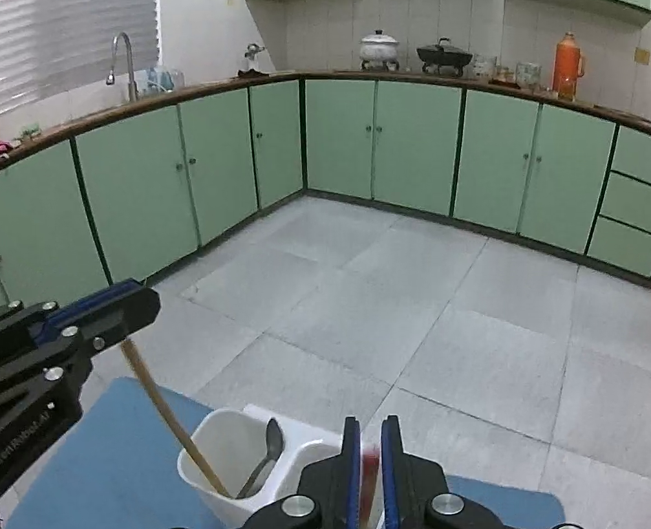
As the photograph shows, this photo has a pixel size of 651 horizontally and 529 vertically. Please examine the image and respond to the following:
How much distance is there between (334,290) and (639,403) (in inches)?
48.30

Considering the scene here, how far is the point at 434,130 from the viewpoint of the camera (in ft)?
6.20

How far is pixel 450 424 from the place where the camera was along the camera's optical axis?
0.98m

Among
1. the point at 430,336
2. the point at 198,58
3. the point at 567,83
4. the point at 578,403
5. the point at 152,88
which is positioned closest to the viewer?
the point at 578,403

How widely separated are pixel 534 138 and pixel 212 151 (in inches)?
58.71

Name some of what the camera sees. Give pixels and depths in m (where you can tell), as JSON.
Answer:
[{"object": "red-tipped chopstick", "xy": [367, 480]}, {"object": "metal spoon", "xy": [273, 454], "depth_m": 0.259}, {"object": "white two-compartment utensil holder", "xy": [224, 455], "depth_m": 0.292}, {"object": "blue mat", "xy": [105, 487], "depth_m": 0.345}]

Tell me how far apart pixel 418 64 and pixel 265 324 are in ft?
6.19

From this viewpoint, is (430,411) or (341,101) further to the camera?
(341,101)

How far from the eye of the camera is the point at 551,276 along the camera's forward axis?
162.6 cm

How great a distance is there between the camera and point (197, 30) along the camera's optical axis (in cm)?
202.3

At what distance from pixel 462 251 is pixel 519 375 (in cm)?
82.4

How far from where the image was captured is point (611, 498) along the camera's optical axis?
69.2 centimetres

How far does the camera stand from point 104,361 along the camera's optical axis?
49.88 inches

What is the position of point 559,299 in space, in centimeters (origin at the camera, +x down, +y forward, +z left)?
(12.0, 147.4, -98.8)

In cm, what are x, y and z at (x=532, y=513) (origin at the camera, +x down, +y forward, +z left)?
(24.5, 29.9, -20.5)

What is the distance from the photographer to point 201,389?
1.15 meters

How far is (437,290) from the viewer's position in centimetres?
155.4
